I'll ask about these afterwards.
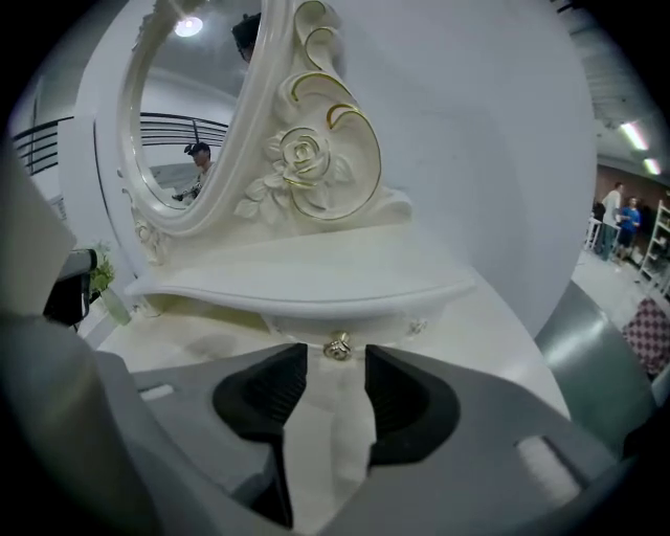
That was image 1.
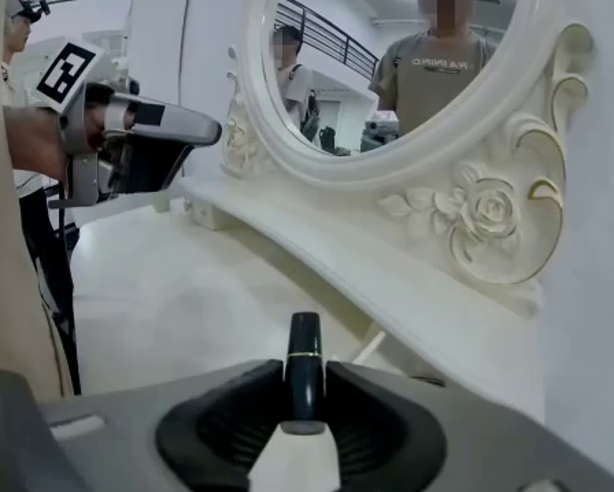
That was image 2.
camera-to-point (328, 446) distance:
14.5 centimetres
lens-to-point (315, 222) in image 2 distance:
33.3 centimetres
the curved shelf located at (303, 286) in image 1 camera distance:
10.9 centimetres
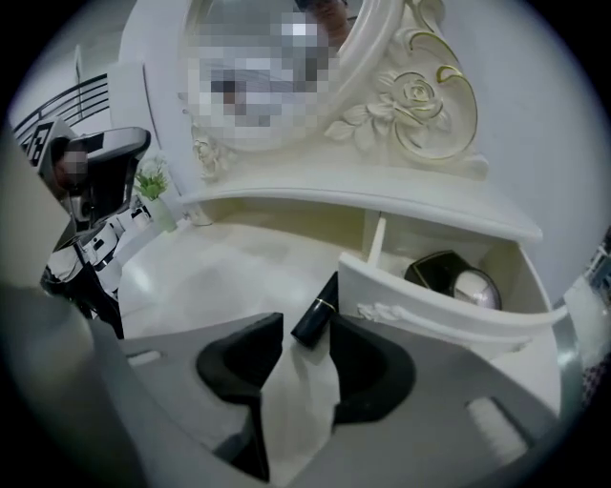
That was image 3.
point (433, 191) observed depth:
10.5 centimetres
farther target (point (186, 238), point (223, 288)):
point (186, 238)
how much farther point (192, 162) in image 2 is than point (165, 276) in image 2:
57.9 centimetres
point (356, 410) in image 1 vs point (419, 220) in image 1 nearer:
point (356, 410) in image 1
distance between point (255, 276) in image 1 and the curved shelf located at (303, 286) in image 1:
5.9 centimetres
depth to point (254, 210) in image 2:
34.6 centimetres
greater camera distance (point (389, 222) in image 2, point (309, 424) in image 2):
point (389, 222) in image 2
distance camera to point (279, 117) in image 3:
20.0 centimetres
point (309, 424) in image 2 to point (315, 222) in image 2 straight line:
28.2 centimetres
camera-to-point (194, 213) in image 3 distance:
34.1 centimetres
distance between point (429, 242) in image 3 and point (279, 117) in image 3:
28.5 centimetres
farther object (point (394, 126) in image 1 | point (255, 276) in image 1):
point (394, 126) in image 1
